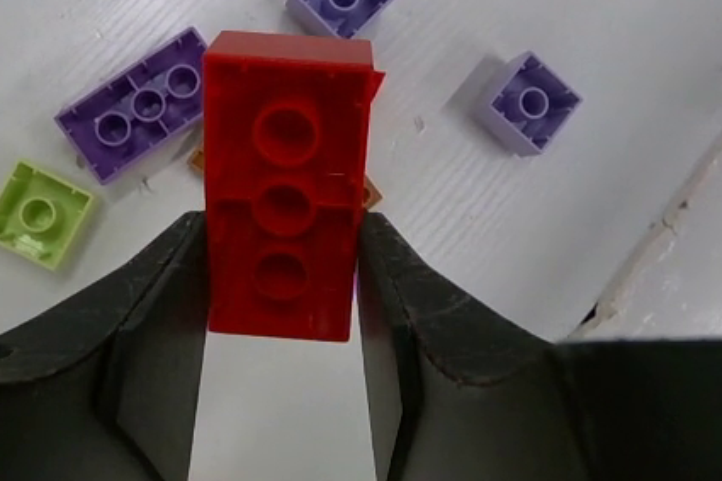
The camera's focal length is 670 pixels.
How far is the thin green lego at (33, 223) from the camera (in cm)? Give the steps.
True size ≈ 3.1 cm
Endpoints: (19, 252), (56, 177)
Size in pixels = sqrt((56 - 19)^2 + (252 - 177)^2) = 84 px
Distance from the camera = focal length * true size / size in pixels = 670 * 3.1 / 84 = 24.7 cm
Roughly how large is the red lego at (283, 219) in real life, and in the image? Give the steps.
True size ≈ 6.5 cm
Endpoints: (276, 335), (295, 37)
Size in pixels = sqrt((295 - 276)^2 + (335 - 37)^2) = 299 px
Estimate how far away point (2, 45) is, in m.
0.268
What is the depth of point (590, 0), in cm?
31.0
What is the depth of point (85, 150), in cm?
24.8
